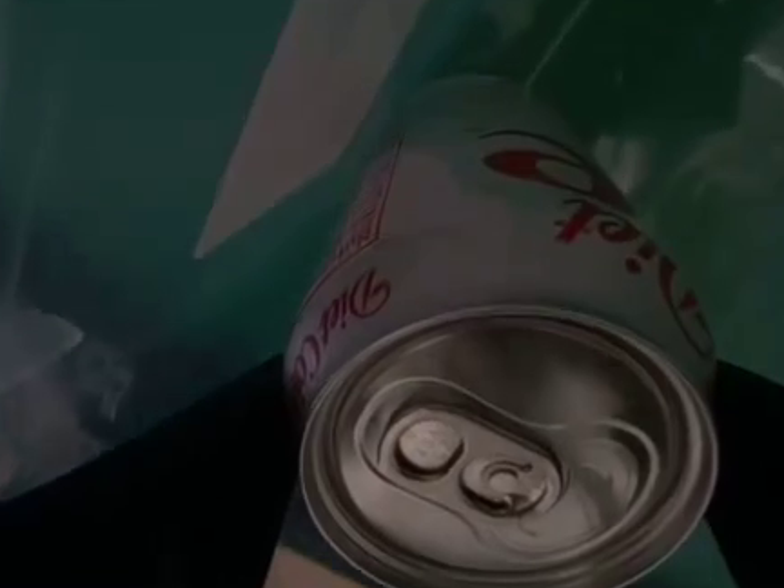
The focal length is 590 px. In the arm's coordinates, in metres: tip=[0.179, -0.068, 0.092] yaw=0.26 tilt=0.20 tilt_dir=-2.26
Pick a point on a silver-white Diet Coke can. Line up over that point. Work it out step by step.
Silver-white Diet Coke can: at (501, 338)
Going straight down, the gripper lands at: (478, 380)
Error right in the picture ≈ 0.004 m
Error up in the picture ≈ 0.024 m
Picture right, in the arm's axes = (cos(yaw), sin(yaw)) = (cos(0.26), sin(0.26)) = (0.966, 0.257)
Picture up, in the arm's axes = (-sin(yaw), cos(yaw)) = (-0.257, 0.966)
Move = error right × picture right + error up × picture up = 0.004 × (0.966, 0.257) + 0.024 × (-0.257, 0.966) = (-0.002, 0.024) m
Target = tip + move = (0.179, -0.068) + (-0.002, 0.024) = (0.177, -0.044) m
Distance to move = √((-0.002)² + 0.024²) = 0.024 m
Lined up already (within 0.02 m)? 0.024 ≥ 0.02, so no
